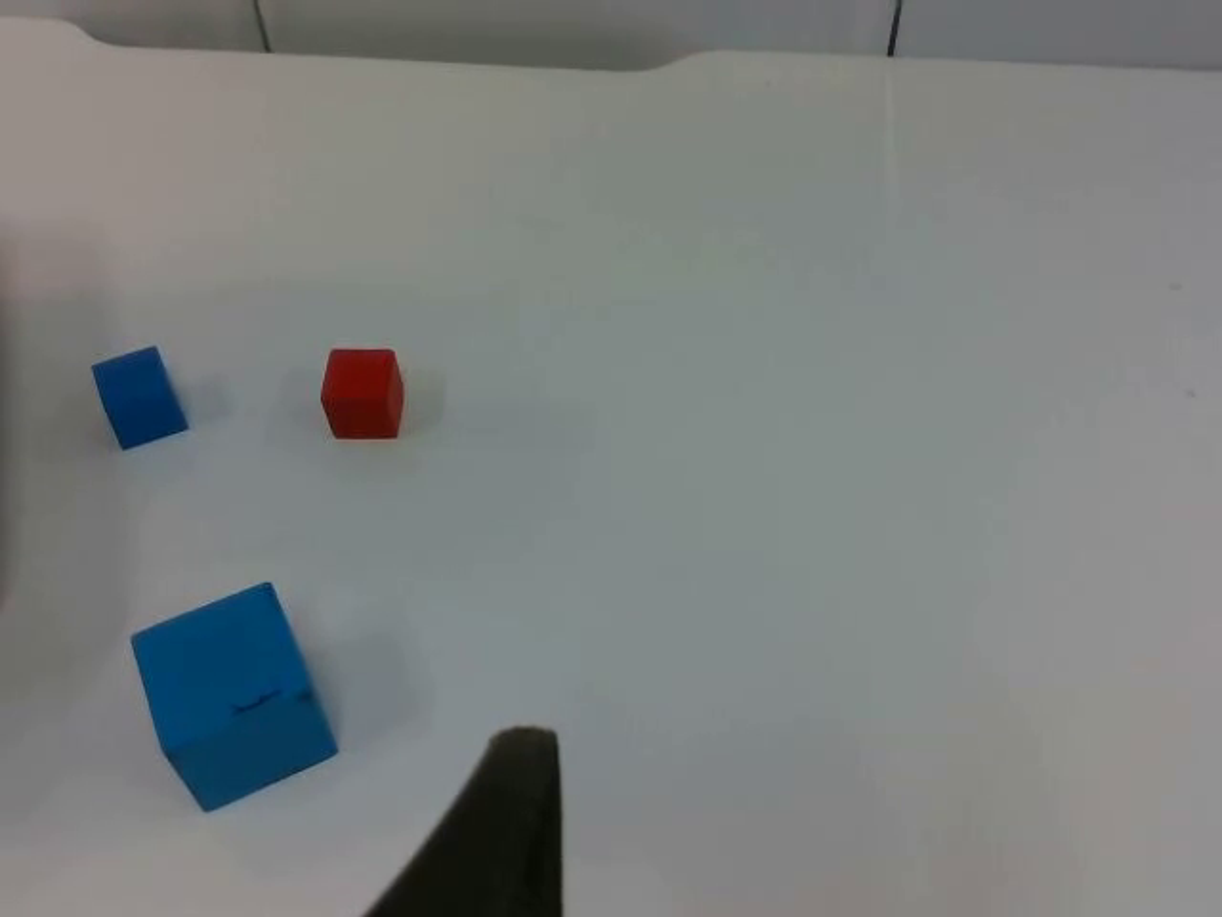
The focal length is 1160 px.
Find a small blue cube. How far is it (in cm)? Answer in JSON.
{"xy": [142, 396], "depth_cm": 50.6}
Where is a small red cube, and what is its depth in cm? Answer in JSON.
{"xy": [359, 392], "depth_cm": 50.2}
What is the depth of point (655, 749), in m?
0.42
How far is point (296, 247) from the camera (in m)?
0.61
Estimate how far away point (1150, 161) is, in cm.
64.4
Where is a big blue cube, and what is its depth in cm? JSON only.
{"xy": [231, 696], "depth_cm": 38.4}
